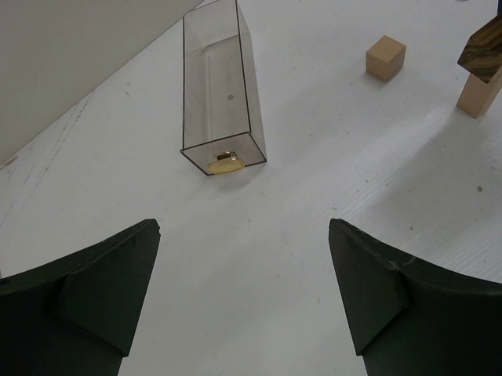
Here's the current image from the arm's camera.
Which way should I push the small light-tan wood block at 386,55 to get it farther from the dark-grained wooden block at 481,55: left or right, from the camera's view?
left
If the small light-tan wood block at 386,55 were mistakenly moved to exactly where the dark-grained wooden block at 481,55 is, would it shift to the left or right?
right
